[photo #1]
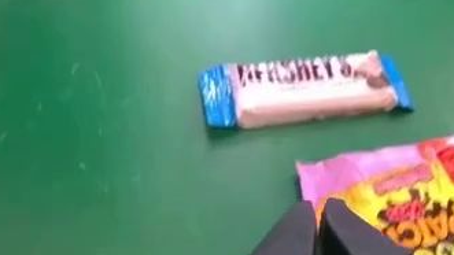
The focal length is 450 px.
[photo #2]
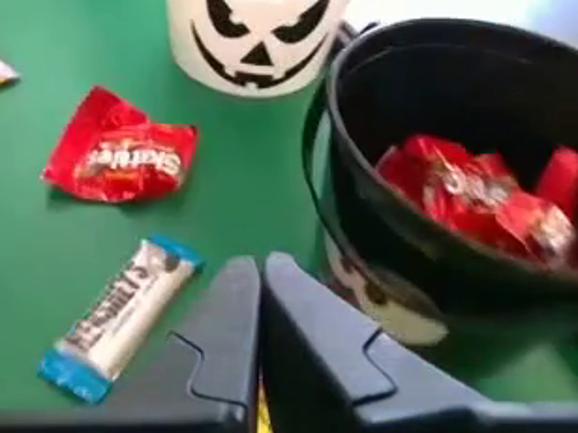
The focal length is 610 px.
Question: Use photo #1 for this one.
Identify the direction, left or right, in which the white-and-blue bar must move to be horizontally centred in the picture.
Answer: Left

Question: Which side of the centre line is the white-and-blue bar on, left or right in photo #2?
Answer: Left

